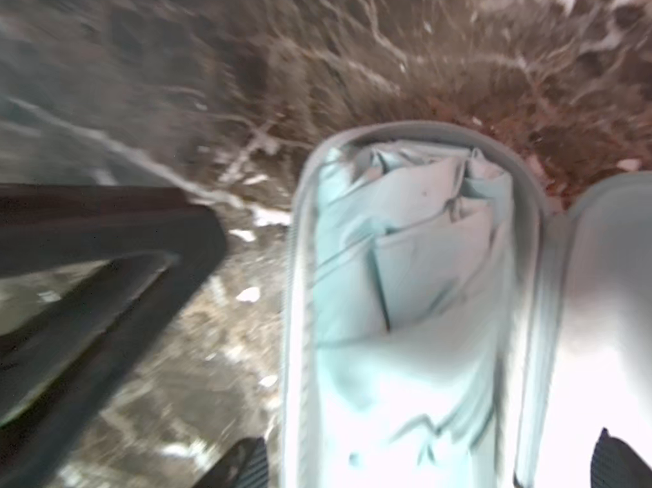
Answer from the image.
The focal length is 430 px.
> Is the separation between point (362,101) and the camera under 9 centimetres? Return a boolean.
false
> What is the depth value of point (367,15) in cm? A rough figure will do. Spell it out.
fourteen centimetres
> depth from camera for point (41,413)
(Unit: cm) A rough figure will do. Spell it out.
eleven centimetres
